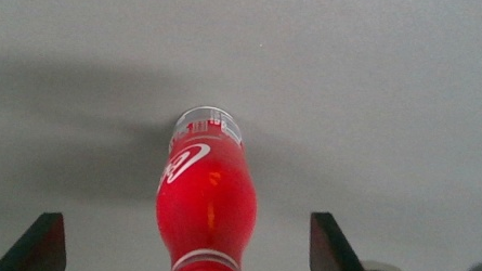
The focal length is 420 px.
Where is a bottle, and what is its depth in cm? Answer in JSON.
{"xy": [206, 234], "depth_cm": 16.4}
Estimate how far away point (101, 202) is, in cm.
32.7
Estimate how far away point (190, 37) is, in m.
0.305
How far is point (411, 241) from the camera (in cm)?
34.2
